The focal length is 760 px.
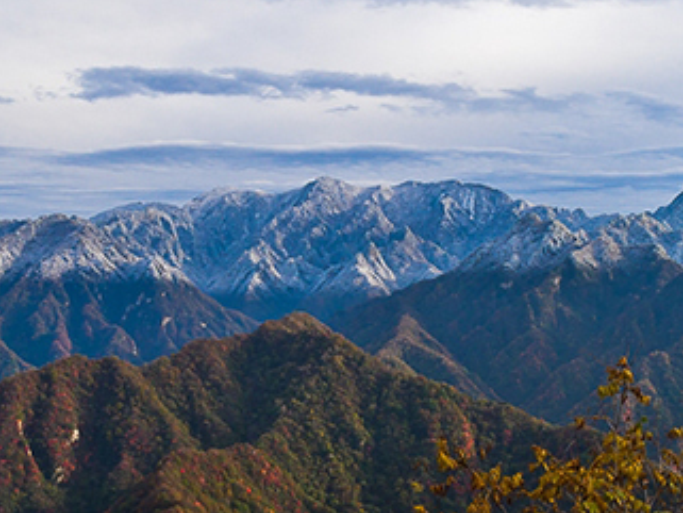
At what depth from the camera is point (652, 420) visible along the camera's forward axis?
13.8 meters

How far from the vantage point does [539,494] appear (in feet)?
44.2

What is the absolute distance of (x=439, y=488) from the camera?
13.3 metres

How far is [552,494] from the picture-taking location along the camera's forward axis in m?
13.2

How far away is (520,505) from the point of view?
16247 mm
